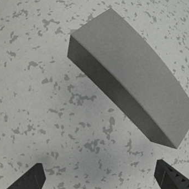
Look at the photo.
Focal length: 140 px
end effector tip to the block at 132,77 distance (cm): 7.6
